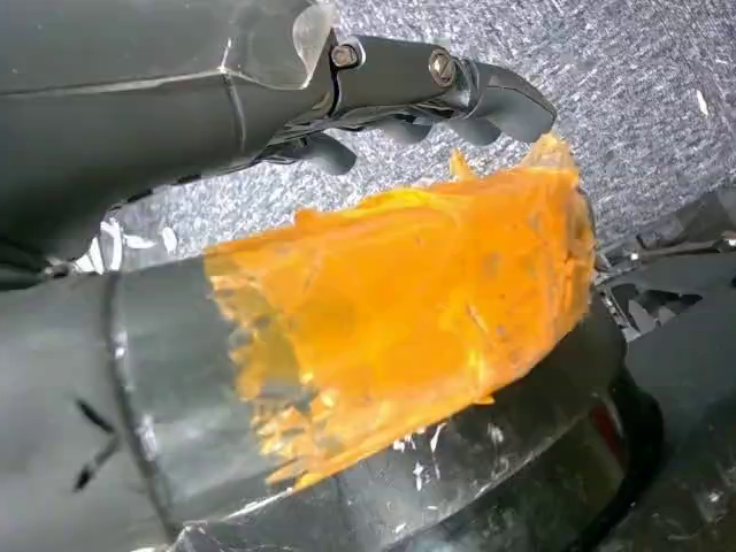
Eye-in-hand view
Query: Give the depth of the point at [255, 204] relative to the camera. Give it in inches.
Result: Depth: 35.9 inches.
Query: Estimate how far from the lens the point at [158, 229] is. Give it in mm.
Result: Maybe 1091 millimeters.
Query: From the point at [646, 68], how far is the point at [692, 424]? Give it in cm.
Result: About 53.0 centimeters.
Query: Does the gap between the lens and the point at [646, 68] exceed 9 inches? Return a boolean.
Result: true
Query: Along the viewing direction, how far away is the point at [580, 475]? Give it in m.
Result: Roughly 0.086 meters from the viewpoint.
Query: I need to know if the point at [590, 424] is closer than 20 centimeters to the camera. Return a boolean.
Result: true
